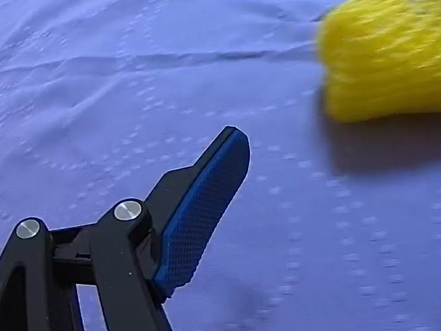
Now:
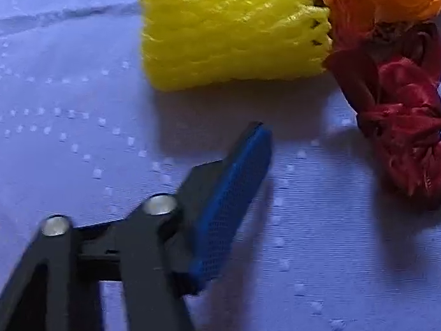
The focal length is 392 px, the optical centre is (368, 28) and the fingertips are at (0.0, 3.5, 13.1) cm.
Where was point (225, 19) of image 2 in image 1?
[408, 66]
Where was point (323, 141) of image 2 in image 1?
out of view
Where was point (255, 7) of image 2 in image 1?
[431, 57]
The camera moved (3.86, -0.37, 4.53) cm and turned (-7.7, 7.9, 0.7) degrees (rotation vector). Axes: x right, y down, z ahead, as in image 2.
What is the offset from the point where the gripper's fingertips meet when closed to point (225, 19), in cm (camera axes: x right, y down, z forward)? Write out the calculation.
Match in image 1: (408, 66)
Lens distortion: small
Corrected for the turn = (408, 66) rotated by (7.7, -7.9, -0.7) degrees = (354, 13)
Shift in x = 354 − 225 = 129 px
Pixels from centre = 354 − 368 = -14 px
Depth = (focal length × move right − pixels from centre × move ahead) / shift = (392 × 3.86 − (-14) × 4.53) / 129 = (1513.12 − (-63.42)) / 129 = 1576.54 / 129 = 12.2 cm
Right of the camera ≈ -4.7 cm
Down from the camera ≈ -0.3 cm
From the fingertips = (right, down, depth) − fingertips = (-4.7, -0.3, 12.2) − (0.0, 3.5, 13.1) = (-4.7, -3.8, -0.9) cm
If I closed now, would that point be between the fingertips? no
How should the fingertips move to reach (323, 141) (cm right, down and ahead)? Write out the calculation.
Match in image 1: out of view, so can't triangulate
Depth ≈ 13.4 cm
Right of the camera ≈ -1.6 cm
Down from the camera ≈ 4.0 cm
From the fingertips = (right, down, depth) − fingertips = (-1.6, 4.0, 13.4) − (0.0, 3.5, 13.1) = (-1.6, 0.5, 0.3) cm
If I closed now, would that point be between the fingertips? yes
